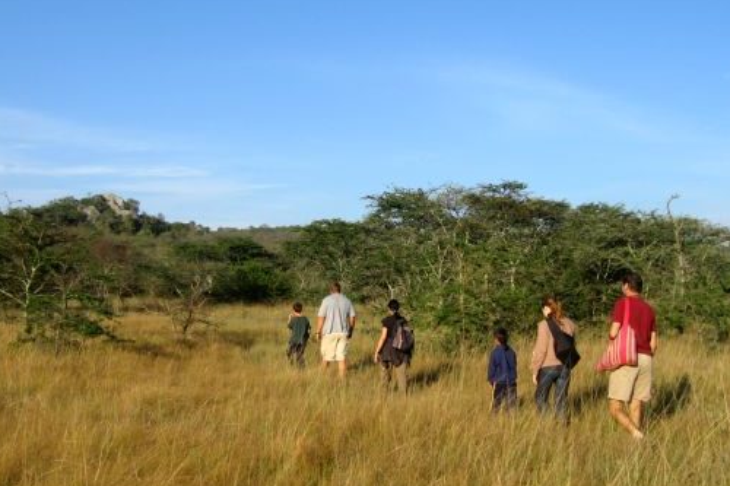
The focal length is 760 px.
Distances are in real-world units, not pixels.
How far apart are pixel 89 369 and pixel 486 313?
279 inches

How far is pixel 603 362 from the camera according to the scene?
7.18m

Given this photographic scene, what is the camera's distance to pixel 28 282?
42.8 ft

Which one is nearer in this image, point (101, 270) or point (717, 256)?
point (101, 270)

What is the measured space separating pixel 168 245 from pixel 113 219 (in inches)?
1086

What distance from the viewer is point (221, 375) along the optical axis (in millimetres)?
11079

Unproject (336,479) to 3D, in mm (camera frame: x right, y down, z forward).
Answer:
(-179, 1486, 4816)

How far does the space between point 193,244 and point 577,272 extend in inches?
1288

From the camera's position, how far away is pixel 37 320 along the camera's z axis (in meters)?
12.4

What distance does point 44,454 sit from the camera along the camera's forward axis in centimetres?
521

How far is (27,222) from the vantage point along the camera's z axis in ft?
43.4

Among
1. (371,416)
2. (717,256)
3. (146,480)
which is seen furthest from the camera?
(717,256)

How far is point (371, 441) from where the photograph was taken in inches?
229

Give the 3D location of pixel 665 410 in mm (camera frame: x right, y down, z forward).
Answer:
(2883, 1613, 7367)

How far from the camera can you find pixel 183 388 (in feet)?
31.6

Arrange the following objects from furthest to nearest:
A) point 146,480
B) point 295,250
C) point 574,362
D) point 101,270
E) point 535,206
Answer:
point 295,250 → point 535,206 → point 101,270 → point 574,362 → point 146,480

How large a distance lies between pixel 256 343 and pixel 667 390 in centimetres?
980

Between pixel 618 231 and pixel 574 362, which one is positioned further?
pixel 618 231

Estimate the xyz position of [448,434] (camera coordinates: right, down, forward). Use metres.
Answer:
(0.64, 1.46, 5.86)

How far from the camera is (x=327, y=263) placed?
3332cm

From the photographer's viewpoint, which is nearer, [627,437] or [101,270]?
[627,437]

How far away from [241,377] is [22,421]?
189 inches

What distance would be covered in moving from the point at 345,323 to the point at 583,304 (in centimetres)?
765
